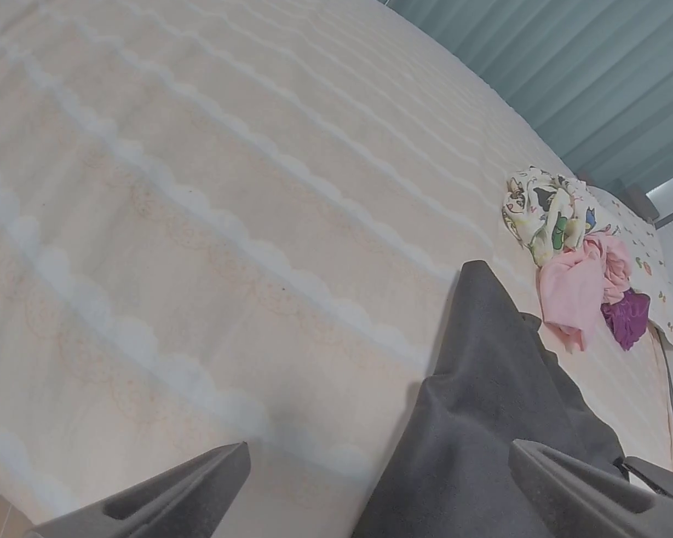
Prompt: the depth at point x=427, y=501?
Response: ~0.106 meters

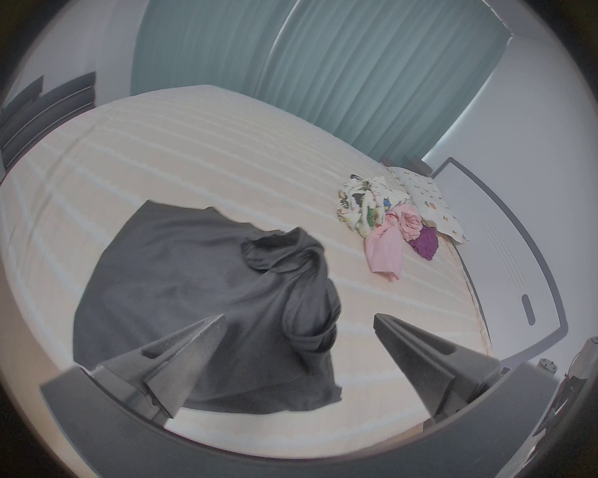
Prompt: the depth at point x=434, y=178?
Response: ~1.076 meters

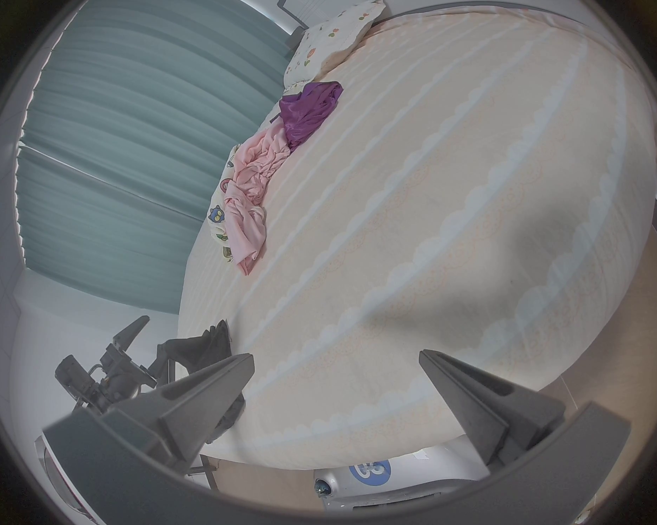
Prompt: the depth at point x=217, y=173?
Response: ~1.322 meters

